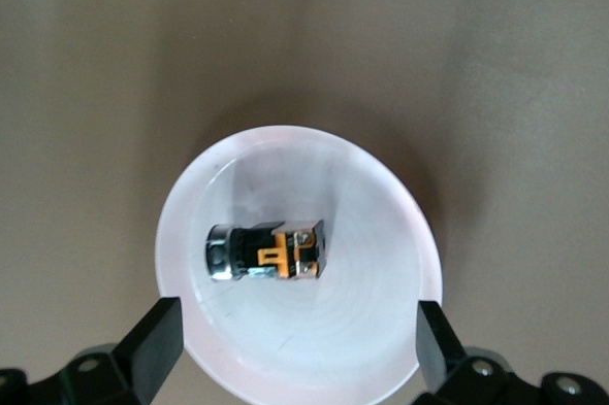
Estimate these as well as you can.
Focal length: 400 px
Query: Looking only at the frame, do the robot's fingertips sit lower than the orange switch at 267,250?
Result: Yes.
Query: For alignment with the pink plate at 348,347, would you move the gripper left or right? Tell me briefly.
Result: Looks like right.
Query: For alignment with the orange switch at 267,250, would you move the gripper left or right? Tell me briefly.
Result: Looks like left.
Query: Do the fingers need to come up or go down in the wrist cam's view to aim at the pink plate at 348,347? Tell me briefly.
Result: Down, as the camera sees it.
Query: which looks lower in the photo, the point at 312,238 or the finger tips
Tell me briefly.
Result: In the photo, the finger tips appear lower than the point at 312,238.
